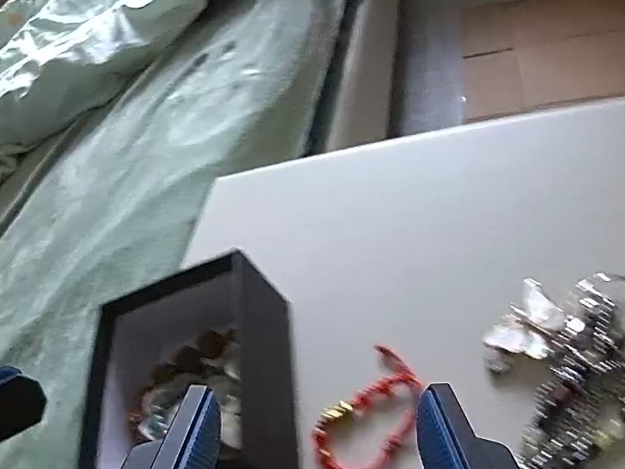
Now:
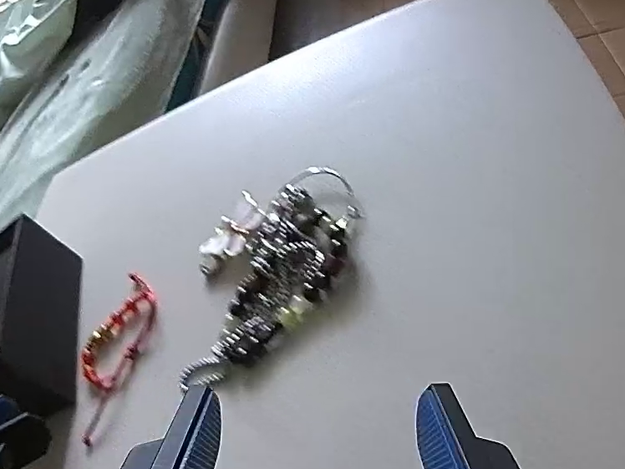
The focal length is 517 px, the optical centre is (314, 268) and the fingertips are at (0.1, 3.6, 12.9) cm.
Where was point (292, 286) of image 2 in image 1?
[605, 406]
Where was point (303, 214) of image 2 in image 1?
[618, 329]
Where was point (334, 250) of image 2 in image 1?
out of view
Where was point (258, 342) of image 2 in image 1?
[573, 464]
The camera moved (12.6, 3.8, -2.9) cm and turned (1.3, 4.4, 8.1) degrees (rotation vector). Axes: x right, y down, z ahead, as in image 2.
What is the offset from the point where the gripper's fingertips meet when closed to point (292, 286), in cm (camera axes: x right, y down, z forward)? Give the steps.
Match in image 1: (605, 406)
Lens distortion: too large to triangulate
Depth ≈ 22.5 cm
Right of the camera = (x − centre x) × depth ÷ focal length = (292 − 314) × 22.5 ÷ 517 = -1.0 cm
Down from the camera = (y − centre y) × depth ÷ focal length = (286 − 268) × 22.5 ÷ 517 = 0.8 cm
Offset = (right, down, depth) − fingertips = (-1.0, 0.8, 22.5) − (0.1, 3.6, 12.9) = (-1.1, -2.8, 9.6) cm
Between the fingers? no
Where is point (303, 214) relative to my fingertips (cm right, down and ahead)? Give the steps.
Match in image 1: (618, 329)
Lens distortion: too large to triangulate
Depth ≈ 24.1 cm
Right of the camera = (x − centre x) × depth ÷ focal length = (303 − 314) × 24.1 ÷ 517 = -0.5 cm
Down from the camera = (y − centre y) × depth ÷ focal length = (214 − 268) × 24.1 ÷ 517 = -2.5 cm
Offset = (right, down, depth) − fingertips = (-0.5, -2.5, 24.1) − (0.1, 3.6, 12.9) = (-0.6, -6.1, 11.2) cm
Between the fingers? no
